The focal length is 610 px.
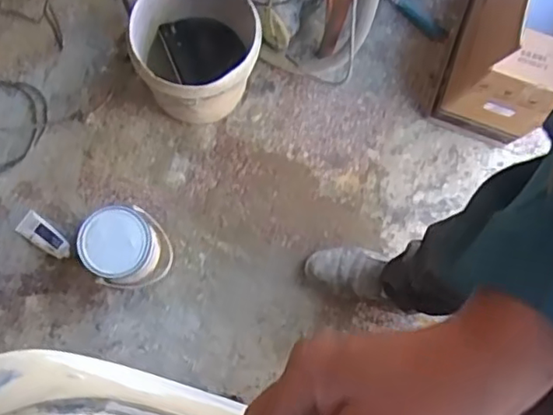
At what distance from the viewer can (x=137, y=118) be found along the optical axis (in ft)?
4.576

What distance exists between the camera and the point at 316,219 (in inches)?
54.44

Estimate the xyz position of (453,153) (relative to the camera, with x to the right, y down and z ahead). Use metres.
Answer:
(0.400, -0.123, 1.422)

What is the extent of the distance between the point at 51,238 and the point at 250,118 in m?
0.526

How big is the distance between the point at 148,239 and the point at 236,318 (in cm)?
27.6

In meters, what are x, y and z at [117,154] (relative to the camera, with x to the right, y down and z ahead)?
(-0.372, -0.123, 1.386)

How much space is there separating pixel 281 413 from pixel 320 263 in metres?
1.013

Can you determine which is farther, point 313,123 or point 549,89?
point 313,123

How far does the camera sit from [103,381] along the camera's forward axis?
1.857 ft

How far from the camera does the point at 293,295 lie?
1.344 m

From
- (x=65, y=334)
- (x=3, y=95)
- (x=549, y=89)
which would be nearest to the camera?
(x=549, y=89)

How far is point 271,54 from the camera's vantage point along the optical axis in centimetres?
143.3

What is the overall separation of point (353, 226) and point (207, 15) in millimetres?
572

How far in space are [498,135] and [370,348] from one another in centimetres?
118.9

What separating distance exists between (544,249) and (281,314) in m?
1.045

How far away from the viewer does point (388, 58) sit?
4.886ft

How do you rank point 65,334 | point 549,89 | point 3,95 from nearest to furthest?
point 549,89 → point 65,334 → point 3,95

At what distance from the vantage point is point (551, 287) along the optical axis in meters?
0.323

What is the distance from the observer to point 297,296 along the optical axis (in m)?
1.341

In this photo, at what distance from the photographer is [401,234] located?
137.5 centimetres

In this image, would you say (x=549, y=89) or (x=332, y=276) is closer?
(x=549, y=89)

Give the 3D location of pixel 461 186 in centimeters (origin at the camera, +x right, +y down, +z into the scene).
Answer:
(40.6, -4.8, 139.0)
